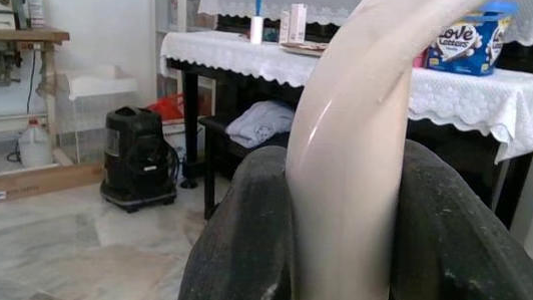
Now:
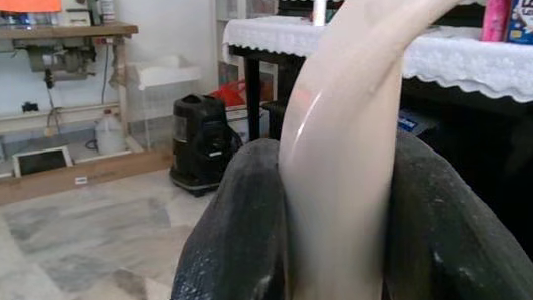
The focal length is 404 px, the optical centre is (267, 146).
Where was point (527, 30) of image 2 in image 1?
[443, 58]
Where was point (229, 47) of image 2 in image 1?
[167, 60]
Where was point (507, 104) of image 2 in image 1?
[426, 126]
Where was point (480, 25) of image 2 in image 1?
hidden
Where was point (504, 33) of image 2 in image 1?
[424, 60]
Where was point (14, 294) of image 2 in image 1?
out of view
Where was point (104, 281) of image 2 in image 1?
out of view
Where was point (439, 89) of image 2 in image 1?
hidden
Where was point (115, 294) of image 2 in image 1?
out of view
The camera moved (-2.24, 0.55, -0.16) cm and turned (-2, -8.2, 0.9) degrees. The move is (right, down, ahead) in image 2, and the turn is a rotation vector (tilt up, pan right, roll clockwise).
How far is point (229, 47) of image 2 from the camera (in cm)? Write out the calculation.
Match in image 1: (167, 60)
Lens distortion: small
With the camera's turn undone = (167, 60) rotated by (2, 8.2, -0.9) degrees = (225, 49)
Parallax in x = 225 - 229 = -4 px, too small to triangulate
Depth by eye ≈ 176.9 cm
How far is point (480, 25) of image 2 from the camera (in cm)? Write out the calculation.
Match in image 1: hidden, so can't triangulate
Depth by eye ≈ 122.1 cm
